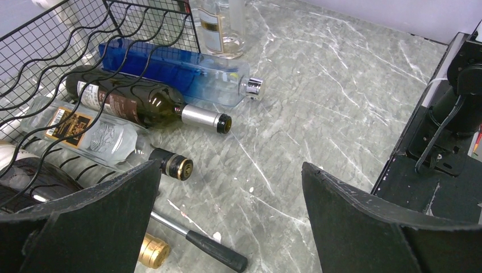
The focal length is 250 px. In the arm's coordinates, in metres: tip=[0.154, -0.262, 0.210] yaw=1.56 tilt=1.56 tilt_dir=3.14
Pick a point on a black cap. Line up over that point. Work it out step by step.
Black cap: at (225, 120)
Spot straight below the gripper: (239, 250)
Offset right in the image ≈ -0.021 m
Offset up in the image ≈ 0.151 m
Image right, in the arm's axes = (cos(yaw), sin(yaw)) = (cos(1.56), sin(1.56)) = (0.011, 1.000)
Image up, in the arm's axes = (-sin(yaw), cos(yaw)) = (-1.000, 0.011)
Move = offset right · image right + offset up · image up = -0.021 · (0.011, 1.000) + 0.151 · (-1.000, 0.011) = (-0.151, -0.019) m
New position = tip + move = (0.154, -0.262) + (-0.151, -0.019) = (0.003, -0.281) m
Distance to move = √((-0.151)² + (-0.019)²) = 0.152 m
Lined up to begin with (within 0.02 m)? 0.152 ≥ 0.02, so no
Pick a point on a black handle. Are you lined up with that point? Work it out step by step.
Black handle: at (218, 251)
Spot straight below the gripper: (239, 250)
Offset right in the image ≈ -0.025 m
Offset up in the image ≈ -0.004 m
Image right, in the arm's axes = (cos(yaw), sin(yaw)) = (cos(1.56), sin(1.56)) = (0.011, 1.000)
Image up, in the arm's axes = (-sin(yaw), cos(yaw)) = (-1.000, 0.011)
Move = offset right · image right + offset up · image up = -0.025 · (0.011, 1.000) + (-0.004) · (-1.000, 0.011) = (0.004, -0.025) m
New position = tip + move = (0.154, -0.262) + (0.004, -0.025) = (0.158, -0.287) m
Distance to move = √(0.004² + (-0.025)²) = 0.025 m
Lined up (within 0.02 m)? 0.025 ≥ 0.02, so no
